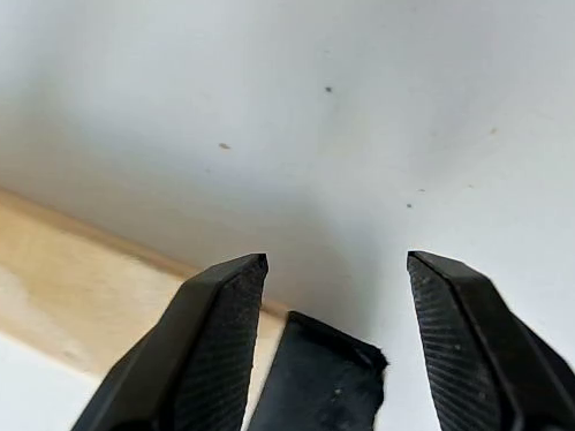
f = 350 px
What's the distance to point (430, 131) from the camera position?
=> About 12.2 centimeters from the camera.
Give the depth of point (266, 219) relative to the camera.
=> I'd estimate 12.8 centimeters.
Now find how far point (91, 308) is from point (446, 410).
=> 11.4 centimeters
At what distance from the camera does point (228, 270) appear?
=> That's 8.2 centimeters.
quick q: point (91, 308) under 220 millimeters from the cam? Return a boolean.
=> true
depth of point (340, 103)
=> It's about 13.2 centimeters away.
